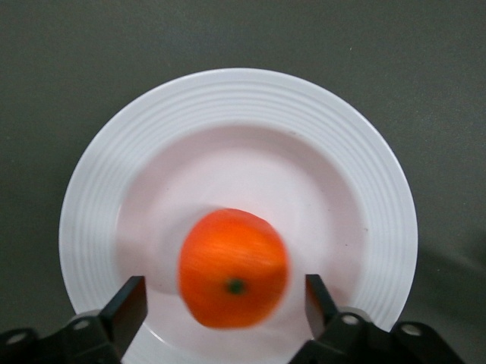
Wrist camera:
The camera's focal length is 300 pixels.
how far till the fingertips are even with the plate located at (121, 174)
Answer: About 27 millimeters.
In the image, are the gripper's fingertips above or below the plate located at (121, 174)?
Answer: Below.
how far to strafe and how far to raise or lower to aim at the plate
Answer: Left: 68 millimeters; up: 67 millimeters.
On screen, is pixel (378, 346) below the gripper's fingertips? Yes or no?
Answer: Yes.
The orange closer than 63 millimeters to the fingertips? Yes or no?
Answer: Yes.
